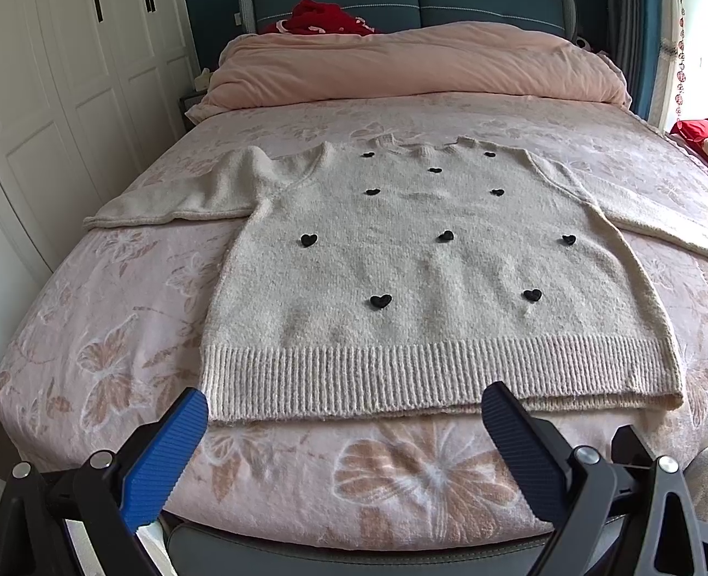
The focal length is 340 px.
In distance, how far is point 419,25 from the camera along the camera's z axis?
1378 mm

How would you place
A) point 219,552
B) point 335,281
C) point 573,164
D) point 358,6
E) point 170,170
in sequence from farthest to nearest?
point 358,6 → point 170,170 → point 573,164 → point 335,281 → point 219,552

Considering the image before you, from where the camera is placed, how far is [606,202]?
16.93 inches

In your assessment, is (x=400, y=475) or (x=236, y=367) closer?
(x=400, y=475)

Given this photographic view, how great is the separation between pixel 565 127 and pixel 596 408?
837 millimetres

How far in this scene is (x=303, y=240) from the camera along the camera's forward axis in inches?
15.18

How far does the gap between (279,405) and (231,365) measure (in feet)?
0.187

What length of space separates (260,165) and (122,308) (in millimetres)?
315

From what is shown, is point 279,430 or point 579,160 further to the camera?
point 579,160

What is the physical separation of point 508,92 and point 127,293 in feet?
4.063

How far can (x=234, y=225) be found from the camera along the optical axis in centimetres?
44.2

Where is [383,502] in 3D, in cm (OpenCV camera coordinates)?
(2.2, 15.0, 20.1)

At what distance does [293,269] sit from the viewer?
0.356 meters

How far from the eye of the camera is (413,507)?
19.8cm

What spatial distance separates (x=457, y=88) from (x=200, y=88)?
1429 mm

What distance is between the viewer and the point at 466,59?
35.13 inches

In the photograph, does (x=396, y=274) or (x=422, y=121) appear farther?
(x=422, y=121)

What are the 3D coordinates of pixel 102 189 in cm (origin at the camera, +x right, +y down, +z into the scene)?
(-104.1, -41.2, 106.7)

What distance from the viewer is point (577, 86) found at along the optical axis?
37.95 inches

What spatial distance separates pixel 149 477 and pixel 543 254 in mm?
401

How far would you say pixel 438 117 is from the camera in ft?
2.417

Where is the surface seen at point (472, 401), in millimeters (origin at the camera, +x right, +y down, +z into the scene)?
(90, 85, 232)

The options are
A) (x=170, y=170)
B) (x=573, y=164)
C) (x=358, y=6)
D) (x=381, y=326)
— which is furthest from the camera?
(x=358, y=6)
